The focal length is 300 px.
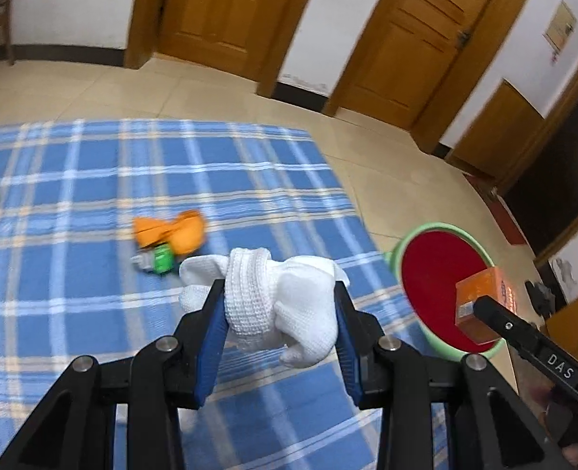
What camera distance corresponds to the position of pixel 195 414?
17.6 centimetres

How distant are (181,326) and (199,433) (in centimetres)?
14.3

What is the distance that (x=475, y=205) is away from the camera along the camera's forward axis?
1906mm

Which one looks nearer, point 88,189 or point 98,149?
point 88,189

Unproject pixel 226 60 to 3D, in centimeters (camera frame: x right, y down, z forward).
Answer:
(-42.0, -115.8, 169.1)

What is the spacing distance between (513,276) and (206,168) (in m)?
2.02

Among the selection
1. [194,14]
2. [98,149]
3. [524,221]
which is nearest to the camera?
[98,149]

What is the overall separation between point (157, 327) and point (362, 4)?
1779 mm

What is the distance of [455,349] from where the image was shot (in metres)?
0.32

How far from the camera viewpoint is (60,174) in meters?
0.24

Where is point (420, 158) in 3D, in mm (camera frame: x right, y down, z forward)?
(988, -558, 1999)

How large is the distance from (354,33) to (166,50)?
4.137ft

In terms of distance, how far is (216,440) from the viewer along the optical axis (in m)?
0.17

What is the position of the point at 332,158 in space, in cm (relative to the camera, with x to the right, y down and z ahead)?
(23.3, -39.9, 150.9)

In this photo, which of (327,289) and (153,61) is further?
(153,61)

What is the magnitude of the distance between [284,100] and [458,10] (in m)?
1.49

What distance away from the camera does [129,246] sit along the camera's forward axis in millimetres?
236

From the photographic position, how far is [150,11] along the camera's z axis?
125.2cm

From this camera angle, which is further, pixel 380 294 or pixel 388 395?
pixel 380 294

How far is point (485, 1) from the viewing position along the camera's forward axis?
4.168 ft

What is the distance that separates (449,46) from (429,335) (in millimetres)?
2243

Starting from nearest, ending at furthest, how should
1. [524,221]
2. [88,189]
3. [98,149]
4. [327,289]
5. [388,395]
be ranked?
[388,395] → [327,289] → [88,189] → [98,149] → [524,221]

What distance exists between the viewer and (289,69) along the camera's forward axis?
157.5 centimetres
